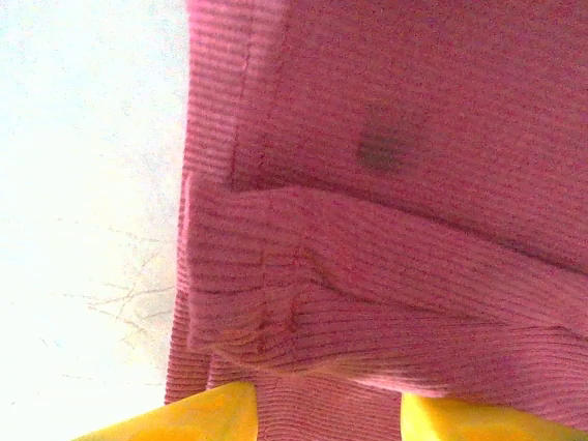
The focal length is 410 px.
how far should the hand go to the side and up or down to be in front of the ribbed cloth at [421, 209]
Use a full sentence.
For a straight-on approach to the ribbed cloth, shift the end effector 1.7 centimetres to the right and 4.6 centimetres up.
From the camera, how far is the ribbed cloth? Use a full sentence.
Relative to the camera, the ribbed cloth sits at a depth of 7.4 centimetres.
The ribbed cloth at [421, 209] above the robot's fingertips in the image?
Yes.
